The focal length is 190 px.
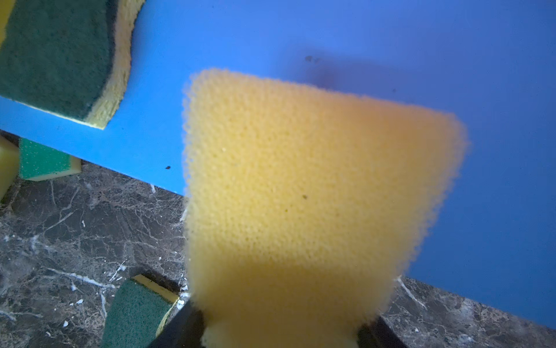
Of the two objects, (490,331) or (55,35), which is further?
(490,331)

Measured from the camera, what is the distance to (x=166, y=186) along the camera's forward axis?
12.7cm

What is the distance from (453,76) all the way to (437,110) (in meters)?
0.024

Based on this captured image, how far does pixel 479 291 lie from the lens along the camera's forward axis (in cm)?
10.9

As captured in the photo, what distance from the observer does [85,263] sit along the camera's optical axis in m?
0.269

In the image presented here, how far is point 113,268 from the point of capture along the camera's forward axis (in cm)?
26.6

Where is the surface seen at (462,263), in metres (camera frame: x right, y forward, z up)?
(0.107, 0.111, -0.045)

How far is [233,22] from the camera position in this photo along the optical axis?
137 millimetres

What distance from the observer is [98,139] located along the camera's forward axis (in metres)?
0.134

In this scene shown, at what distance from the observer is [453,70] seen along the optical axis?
0.408 feet

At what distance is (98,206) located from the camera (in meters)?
0.278

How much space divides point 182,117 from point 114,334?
27.0cm

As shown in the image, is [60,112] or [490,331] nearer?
[60,112]

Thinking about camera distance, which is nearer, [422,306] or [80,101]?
[80,101]

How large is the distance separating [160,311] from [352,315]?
10.04 inches

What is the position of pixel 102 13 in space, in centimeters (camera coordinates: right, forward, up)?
(-10.6, 11.9, 9.5)

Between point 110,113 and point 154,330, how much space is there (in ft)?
0.770
